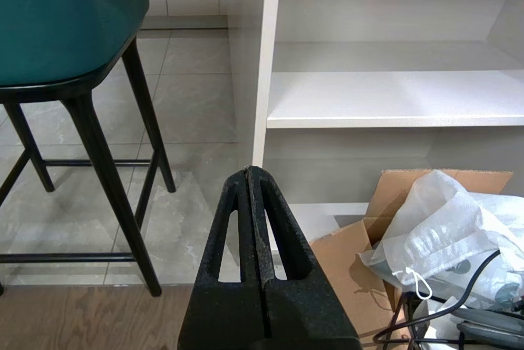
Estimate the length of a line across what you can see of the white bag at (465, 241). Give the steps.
Real span ≈ 17.3 cm
Edge pixels: (449, 295), (481, 193)
Span in the image = √((481 − 449)² + (295 − 193)²) = 107 px
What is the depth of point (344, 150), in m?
1.01
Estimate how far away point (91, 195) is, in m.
1.09
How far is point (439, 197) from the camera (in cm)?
53.3
